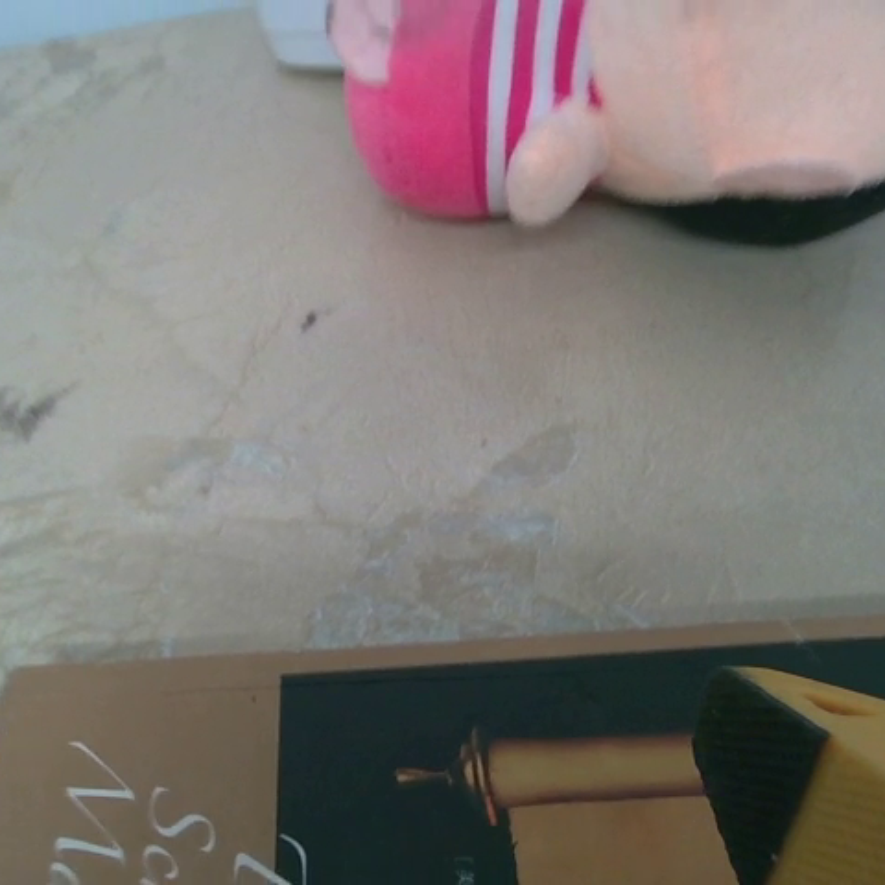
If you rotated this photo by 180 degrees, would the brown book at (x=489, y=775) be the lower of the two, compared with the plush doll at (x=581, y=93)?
no
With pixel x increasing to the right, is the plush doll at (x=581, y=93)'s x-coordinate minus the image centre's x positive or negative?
positive
